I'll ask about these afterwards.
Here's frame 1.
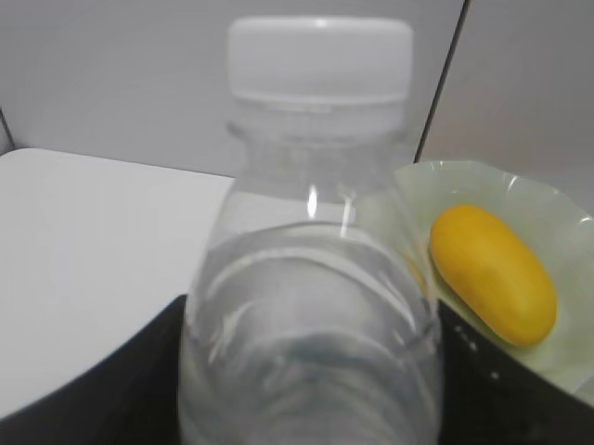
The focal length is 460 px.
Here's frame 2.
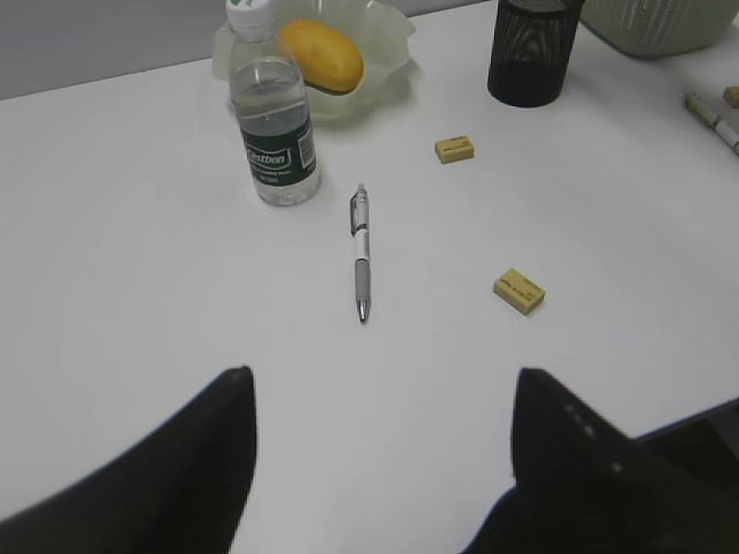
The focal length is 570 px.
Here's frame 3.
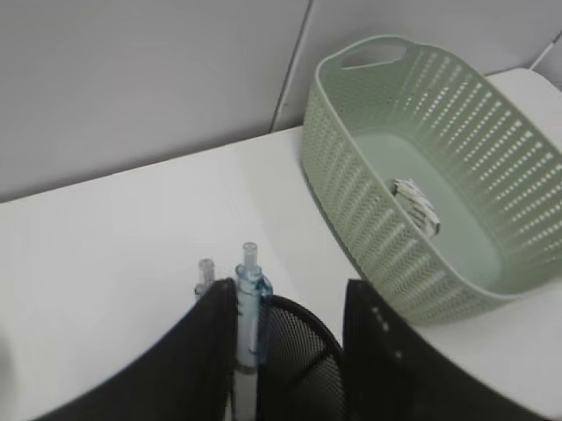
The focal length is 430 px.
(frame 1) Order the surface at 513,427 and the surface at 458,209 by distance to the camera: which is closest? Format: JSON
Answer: {"estimate": "surface at 513,427"}
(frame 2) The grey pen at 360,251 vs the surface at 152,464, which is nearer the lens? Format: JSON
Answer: {"estimate": "surface at 152,464"}
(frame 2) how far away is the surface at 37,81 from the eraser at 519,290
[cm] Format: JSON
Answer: {"estimate_cm": 56.5}
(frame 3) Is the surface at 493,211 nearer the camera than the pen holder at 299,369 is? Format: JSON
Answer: {"estimate": false}
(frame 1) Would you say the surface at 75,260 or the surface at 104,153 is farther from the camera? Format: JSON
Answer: {"estimate": "surface at 104,153"}
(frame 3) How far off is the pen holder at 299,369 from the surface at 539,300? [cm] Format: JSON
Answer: {"estimate_cm": 24.5}
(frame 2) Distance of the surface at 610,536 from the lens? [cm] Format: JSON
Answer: {"estimate_cm": 7.4}
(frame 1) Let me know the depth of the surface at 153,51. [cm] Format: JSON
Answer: {"estimate_cm": 36.9}
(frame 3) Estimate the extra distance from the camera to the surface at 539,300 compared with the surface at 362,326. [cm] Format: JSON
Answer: {"estimate_cm": 24.3}
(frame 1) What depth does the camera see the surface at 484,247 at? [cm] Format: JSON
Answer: {"estimate_cm": 33.2}
